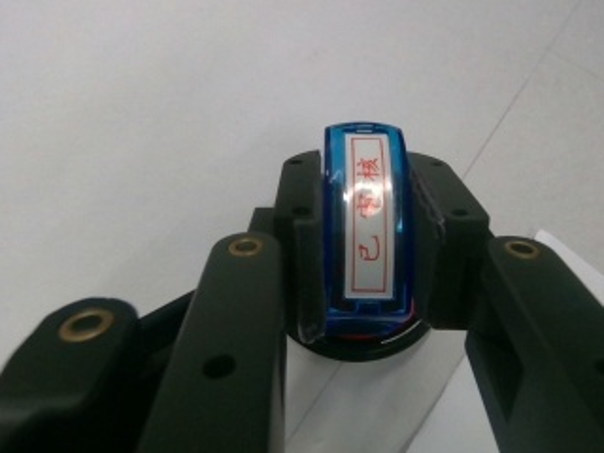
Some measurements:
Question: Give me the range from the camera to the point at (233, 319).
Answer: roughly 2.5 inches

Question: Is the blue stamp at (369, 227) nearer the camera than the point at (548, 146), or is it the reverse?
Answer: the blue stamp at (369, 227)

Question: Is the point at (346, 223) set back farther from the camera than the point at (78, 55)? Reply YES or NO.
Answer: NO

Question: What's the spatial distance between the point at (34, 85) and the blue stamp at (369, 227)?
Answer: roughly 6.2 inches

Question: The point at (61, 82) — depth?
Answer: roughly 6.9 inches

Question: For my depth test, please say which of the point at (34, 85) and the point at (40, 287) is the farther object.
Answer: the point at (34, 85)

